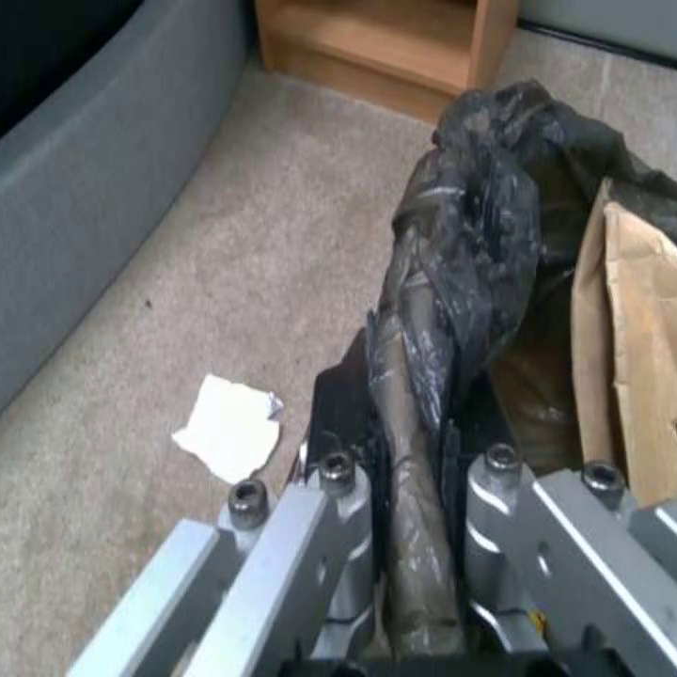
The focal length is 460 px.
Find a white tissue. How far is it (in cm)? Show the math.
Pixel: (231, 433)
Endpoints: (194, 405), (272, 450)
Apparent span = sqrt((272 - 194)**2 + (450 - 405)**2) = 90 px
True span ~ 10.9 cm
Distance = focal length * true span / apparent span = 460 * 10.9 / 90 = 55.7 cm
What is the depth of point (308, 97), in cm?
82.8
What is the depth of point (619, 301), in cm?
17.2
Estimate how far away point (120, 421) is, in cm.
55.3
